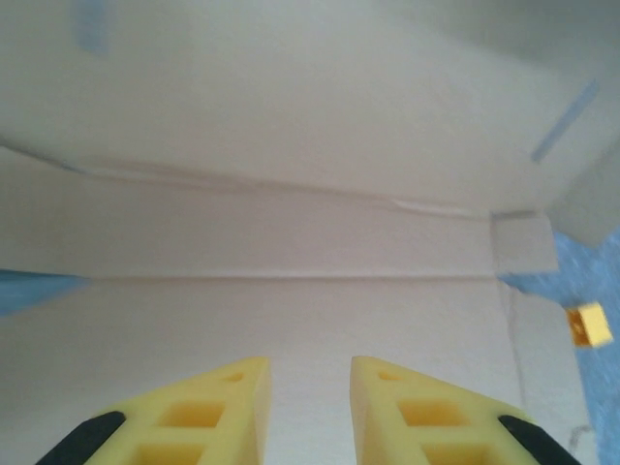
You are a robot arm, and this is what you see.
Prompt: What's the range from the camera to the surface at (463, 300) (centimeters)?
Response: Close to 26.7 cm.

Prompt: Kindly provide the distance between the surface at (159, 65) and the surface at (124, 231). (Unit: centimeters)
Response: It's about 9.2 cm.

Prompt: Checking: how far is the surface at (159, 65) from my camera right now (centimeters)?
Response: Close to 19.8 cm.

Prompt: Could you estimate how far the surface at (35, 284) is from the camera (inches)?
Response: 5.8 in.

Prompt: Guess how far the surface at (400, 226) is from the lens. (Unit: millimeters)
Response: Depth: 256 mm.

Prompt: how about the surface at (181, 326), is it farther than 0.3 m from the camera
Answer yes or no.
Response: no

